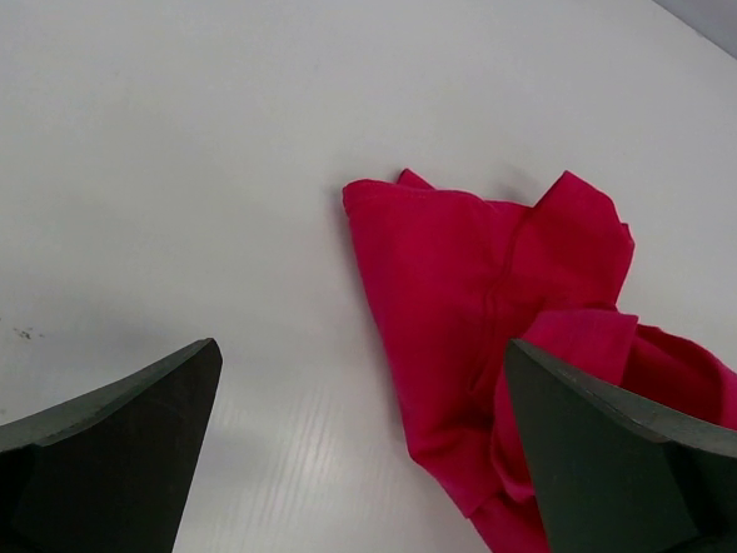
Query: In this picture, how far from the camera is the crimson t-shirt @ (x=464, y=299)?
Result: 0.269 m
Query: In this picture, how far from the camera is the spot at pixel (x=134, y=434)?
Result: 0.096 m
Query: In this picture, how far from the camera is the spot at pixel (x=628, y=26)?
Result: 0.443 m
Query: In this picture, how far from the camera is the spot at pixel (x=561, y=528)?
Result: 0.108 m
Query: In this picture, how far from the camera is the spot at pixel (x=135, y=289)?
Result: 0.232 m
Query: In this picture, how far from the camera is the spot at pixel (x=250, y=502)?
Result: 0.231 m
